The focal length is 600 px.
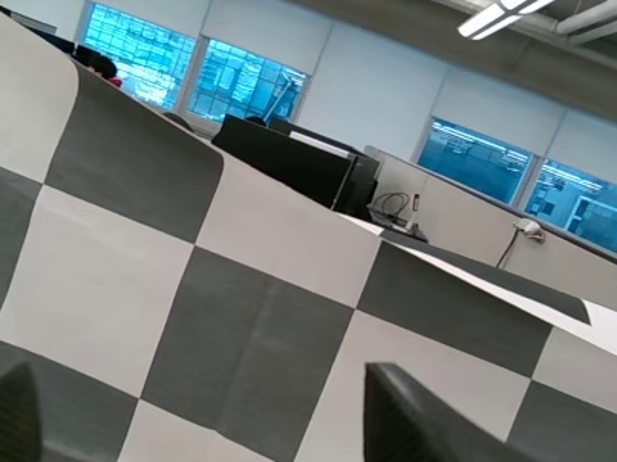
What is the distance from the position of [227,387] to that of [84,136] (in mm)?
266

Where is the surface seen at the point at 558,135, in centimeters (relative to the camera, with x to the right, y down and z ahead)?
(223.4, -86.2, 546.9)

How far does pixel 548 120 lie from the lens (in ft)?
17.78

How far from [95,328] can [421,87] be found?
5.07 metres

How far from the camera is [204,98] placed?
17.449 ft

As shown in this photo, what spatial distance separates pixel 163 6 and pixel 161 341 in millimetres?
5238

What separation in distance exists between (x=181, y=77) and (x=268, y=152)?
3445mm

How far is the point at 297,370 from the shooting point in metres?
0.53

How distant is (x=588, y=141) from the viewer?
5.47 metres

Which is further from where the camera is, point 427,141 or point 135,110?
point 427,141

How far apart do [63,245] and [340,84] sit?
495.7 centimetres

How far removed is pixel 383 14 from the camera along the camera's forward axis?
510.4 centimetres

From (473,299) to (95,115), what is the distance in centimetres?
37.1

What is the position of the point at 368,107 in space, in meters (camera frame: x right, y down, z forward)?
(0.524, -1.098, 5.321)

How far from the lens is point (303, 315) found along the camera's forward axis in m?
0.52

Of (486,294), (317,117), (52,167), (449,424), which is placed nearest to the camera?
(449,424)

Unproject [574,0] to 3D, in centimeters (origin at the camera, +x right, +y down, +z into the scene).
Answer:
(208.8, -181.5, 476.8)

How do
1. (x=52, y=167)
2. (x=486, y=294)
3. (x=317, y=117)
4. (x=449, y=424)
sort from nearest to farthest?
(x=449, y=424)
(x=486, y=294)
(x=52, y=167)
(x=317, y=117)

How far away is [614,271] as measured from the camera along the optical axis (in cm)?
98.9

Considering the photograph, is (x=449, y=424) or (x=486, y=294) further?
(x=486, y=294)

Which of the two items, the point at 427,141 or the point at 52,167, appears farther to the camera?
the point at 427,141

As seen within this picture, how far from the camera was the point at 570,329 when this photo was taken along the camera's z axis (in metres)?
0.50

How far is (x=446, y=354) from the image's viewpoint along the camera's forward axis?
0.51m
